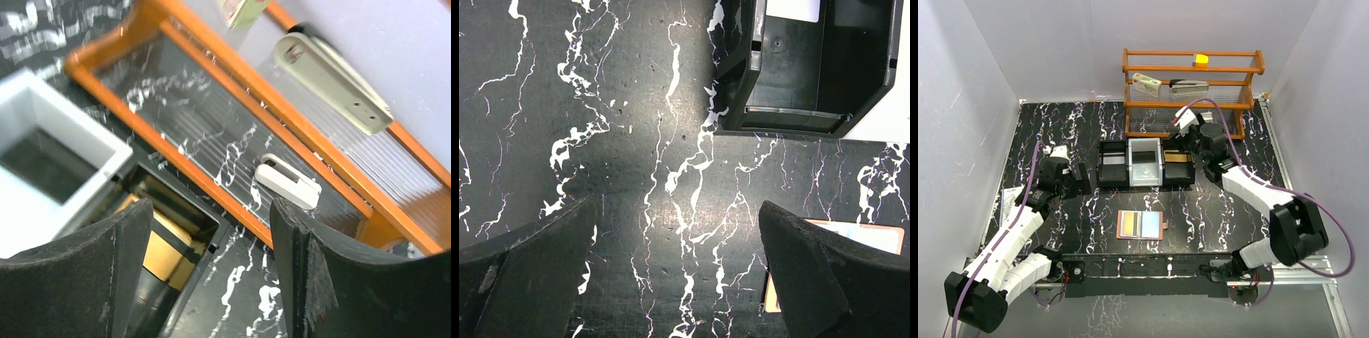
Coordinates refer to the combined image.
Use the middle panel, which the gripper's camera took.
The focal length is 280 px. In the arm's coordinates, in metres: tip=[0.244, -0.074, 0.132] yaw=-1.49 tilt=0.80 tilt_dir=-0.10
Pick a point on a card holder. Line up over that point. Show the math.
Card holder: at (854, 232)
Where the gripper would land: (655, 179)
Offset right in the image ≈ 0.219 m
Offset up in the image ≈ -0.062 m
Image right, in the arm's axes = (cos(yaw), sin(yaw)) = (cos(-1.49), sin(-1.49)) = (0.081, -0.997)
Image up, in the arm's axes = (-sin(yaw), cos(yaw)) = (0.997, 0.081)
Move = offset right · image right + offset up · image up = 0.219 · (0.081, -0.997) + (-0.062) · (0.997, 0.081) = (-0.044, -0.223) m
Goal = tip + move = (0.244, -0.074) + (-0.044, -0.223) = (0.200, -0.297) m
Length of the move = √((-0.044)² + (-0.223)²) = 0.227 m
Lined up already (within 0.02 m)? 0.227 ≥ 0.02, so no
